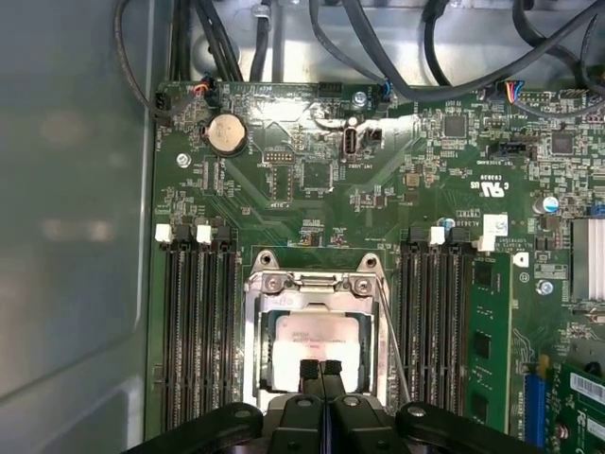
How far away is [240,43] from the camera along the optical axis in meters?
0.22

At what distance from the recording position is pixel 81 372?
0.482ft

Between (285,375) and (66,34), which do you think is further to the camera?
(285,375)

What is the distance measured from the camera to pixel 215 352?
0.652 feet

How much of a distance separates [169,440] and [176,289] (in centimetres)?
11.7

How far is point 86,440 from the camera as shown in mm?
154

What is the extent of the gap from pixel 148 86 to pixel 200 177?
0.179 ft

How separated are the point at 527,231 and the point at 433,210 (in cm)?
5.1

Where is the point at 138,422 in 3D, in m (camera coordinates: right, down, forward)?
(-0.086, 0.102, 0.198)

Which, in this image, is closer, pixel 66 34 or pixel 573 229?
pixel 66 34

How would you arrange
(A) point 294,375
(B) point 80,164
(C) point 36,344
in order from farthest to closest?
(A) point 294,375
(B) point 80,164
(C) point 36,344

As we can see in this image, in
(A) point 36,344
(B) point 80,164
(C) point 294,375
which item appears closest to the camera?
(A) point 36,344

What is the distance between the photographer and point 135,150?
0.617 ft

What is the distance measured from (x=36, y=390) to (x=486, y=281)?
18.6cm

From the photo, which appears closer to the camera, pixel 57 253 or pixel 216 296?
pixel 57 253

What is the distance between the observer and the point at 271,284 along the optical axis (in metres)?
0.19

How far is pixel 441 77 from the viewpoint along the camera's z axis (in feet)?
0.67

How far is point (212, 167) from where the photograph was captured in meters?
0.20

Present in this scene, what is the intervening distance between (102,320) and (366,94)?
0.17 m

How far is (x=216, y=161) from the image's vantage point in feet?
0.67

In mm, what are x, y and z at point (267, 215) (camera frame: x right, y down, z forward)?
(-18, -9, 201)

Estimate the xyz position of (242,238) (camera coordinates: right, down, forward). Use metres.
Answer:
(-0.031, 0.004, 0.201)

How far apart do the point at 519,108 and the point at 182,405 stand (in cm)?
24.0
